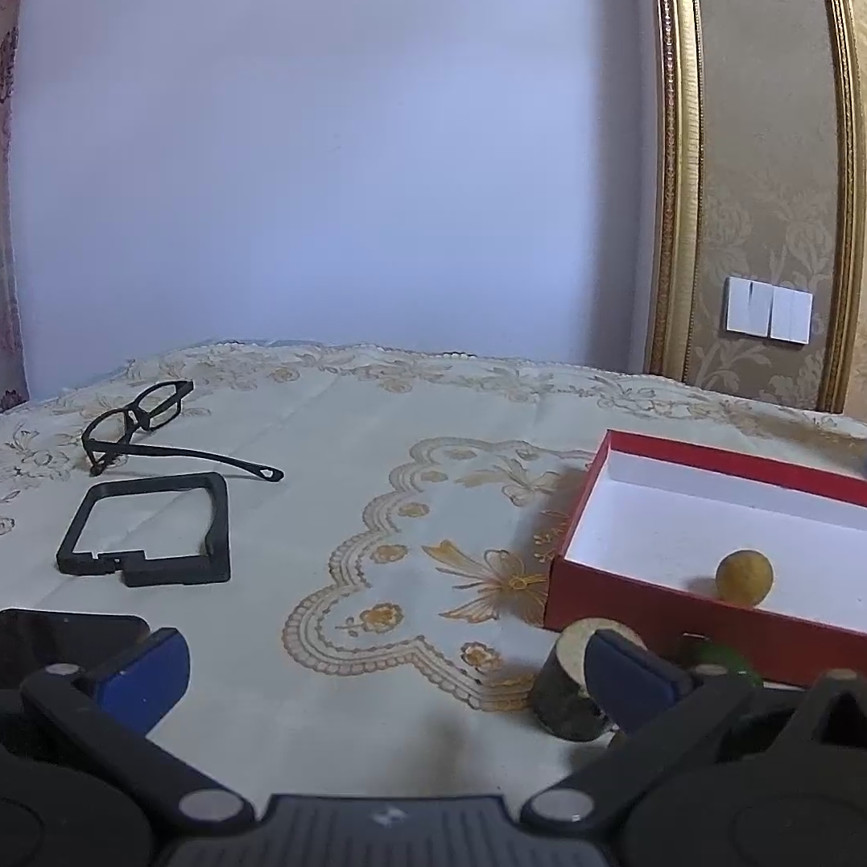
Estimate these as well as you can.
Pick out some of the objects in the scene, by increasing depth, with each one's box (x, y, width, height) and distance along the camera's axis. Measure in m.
- dark cylindrical object: [527, 618, 115, 124]; 0.183 m
- green tomato: [685, 638, 78, 48]; 0.192 m
- brown round fruit: [715, 550, 59, 58]; 0.238 m
- black plastic frame: [56, 472, 175, 115]; 0.276 m
- black eyeglasses: [82, 381, 201, 101]; 0.436 m

